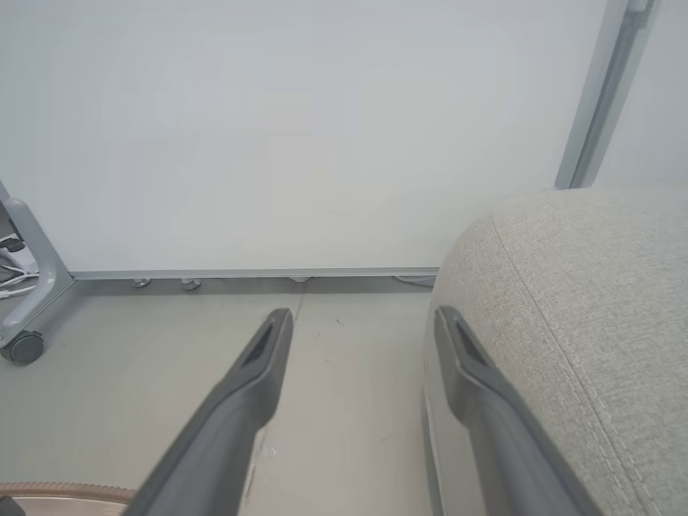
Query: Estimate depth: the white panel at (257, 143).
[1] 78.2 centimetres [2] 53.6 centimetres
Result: 2
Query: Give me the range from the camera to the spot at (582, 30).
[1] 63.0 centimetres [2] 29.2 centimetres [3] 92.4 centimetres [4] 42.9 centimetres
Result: 4
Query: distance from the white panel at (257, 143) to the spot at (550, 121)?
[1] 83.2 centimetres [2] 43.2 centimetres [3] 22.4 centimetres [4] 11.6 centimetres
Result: 2
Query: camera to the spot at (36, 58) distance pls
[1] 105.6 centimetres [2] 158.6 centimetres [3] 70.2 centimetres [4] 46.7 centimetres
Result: 4
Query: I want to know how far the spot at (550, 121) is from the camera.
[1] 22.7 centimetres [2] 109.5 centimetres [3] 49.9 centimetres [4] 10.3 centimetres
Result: 3
